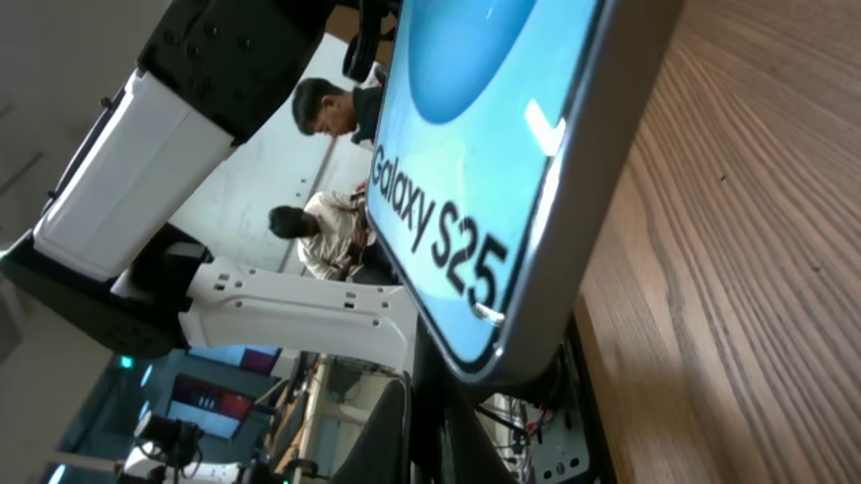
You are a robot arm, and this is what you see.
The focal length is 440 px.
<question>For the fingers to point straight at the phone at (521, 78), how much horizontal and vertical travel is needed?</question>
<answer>1.0 centimetres right and 6.8 centimetres up.</answer>
